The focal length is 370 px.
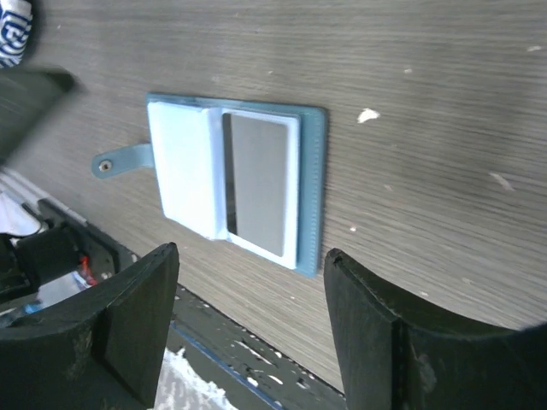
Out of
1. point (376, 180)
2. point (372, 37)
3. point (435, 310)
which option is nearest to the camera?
point (435, 310)

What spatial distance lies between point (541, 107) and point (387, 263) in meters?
0.099

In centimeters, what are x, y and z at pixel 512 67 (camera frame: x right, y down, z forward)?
(8.9, -5.1, 14.1)

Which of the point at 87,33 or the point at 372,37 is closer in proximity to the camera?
the point at 372,37

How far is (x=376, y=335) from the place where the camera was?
8.7cm

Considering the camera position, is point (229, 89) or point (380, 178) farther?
point (229, 89)

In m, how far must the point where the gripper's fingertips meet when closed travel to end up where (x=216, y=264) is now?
0.161

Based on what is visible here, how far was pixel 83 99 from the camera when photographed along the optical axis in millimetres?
352

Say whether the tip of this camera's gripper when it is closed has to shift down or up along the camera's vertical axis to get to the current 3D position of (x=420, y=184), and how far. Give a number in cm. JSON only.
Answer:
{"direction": "up", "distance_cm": 2.9}

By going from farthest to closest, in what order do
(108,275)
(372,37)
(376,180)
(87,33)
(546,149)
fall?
(108,275)
(87,33)
(376,180)
(372,37)
(546,149)

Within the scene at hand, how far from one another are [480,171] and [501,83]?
0.116ft

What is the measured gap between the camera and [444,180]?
0.556 ft

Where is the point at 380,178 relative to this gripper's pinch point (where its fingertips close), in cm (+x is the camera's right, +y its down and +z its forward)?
(6.3, -3.3, 4.0)

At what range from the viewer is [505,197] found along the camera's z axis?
157 mm

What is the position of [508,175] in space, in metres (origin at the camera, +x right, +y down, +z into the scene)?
(0.095, -0.012, 0.154)

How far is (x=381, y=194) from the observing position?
191mm

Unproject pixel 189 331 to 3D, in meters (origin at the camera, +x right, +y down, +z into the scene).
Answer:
(-0.086, 0.129, 0.370)

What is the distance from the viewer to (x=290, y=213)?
22.1cm

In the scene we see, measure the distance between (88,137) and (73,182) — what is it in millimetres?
91

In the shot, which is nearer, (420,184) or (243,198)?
(420,184)

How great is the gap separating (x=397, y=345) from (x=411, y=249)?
0.410 ft

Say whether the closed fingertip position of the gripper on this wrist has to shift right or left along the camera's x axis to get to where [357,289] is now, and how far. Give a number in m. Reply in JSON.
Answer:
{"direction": "right", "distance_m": 0.032}

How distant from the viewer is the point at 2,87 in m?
0.151

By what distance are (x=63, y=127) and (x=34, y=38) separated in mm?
94

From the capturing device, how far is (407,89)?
167mm

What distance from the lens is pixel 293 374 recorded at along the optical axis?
0.939 ft

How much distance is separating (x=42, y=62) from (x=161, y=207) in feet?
0.722
